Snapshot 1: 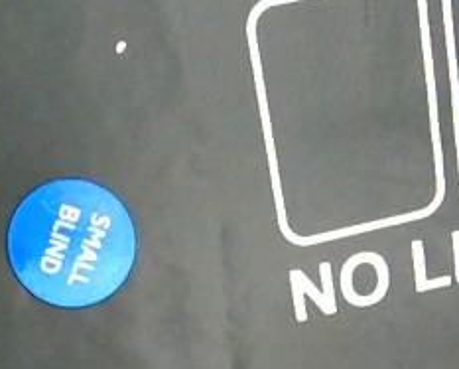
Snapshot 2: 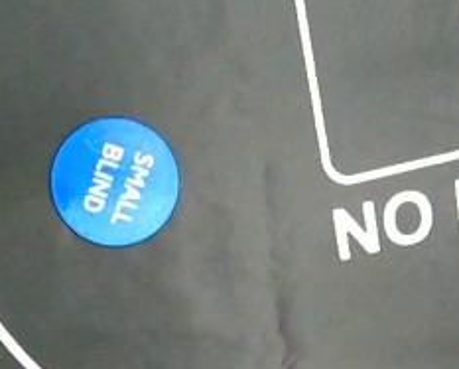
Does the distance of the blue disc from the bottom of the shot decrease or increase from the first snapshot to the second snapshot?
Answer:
increase
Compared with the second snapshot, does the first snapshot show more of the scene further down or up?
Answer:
up
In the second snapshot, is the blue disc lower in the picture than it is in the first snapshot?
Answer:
no
